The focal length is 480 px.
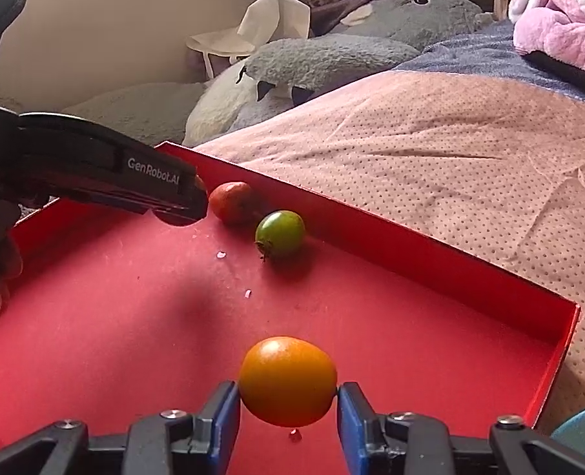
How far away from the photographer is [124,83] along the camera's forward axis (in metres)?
1.20

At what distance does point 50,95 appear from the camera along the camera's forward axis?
3.482ft

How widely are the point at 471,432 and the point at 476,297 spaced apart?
84mm

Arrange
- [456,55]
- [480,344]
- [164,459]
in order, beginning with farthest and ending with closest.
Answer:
[456,55] > [480,344] > [164,459]

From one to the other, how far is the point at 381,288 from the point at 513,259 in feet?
0.33

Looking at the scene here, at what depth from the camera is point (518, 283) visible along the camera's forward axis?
24.2cm

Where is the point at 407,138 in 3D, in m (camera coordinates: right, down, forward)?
(0.103, -0.090, 0.423)

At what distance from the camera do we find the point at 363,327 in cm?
26.2

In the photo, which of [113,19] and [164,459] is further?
[113,19]

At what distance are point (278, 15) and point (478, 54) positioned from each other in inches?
26.20

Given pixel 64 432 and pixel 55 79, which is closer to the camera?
pixel 64 432

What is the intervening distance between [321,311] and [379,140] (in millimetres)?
206

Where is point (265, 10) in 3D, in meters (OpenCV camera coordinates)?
(-0.068, -0.583, 1.137)

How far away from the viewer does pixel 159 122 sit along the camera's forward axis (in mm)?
1043

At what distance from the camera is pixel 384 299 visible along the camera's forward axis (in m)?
0.28

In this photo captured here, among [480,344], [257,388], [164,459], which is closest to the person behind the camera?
[164,459]

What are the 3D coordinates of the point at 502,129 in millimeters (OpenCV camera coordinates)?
(208, -111, 442)

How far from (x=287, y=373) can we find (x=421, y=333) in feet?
0.47

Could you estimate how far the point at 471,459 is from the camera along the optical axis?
0.08m

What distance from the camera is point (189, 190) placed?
204 millimetres

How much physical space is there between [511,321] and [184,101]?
1.00 metres

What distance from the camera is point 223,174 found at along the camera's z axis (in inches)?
14.22

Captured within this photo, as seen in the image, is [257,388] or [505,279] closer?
[257,388]
